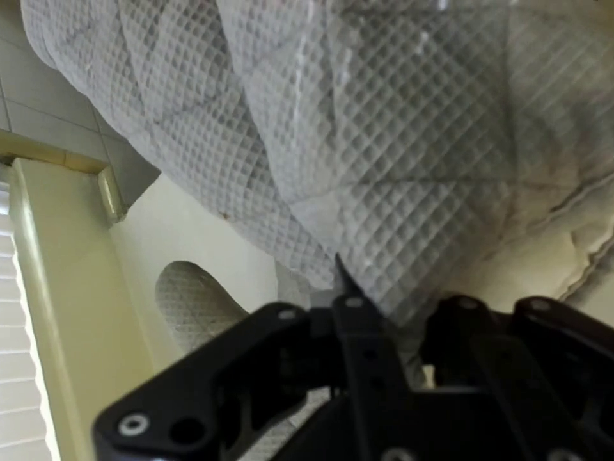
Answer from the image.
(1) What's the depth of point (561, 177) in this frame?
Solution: Roughly 5.0 inches
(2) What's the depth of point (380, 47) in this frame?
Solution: Roughly 4.8 inches
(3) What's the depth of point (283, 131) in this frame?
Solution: Roughly 5.2 inches
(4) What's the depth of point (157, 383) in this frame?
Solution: Roughly 3.7 inches
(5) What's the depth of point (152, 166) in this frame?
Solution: Roughly 22.8 inches
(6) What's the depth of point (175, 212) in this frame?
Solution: Roughly 16.8 inches
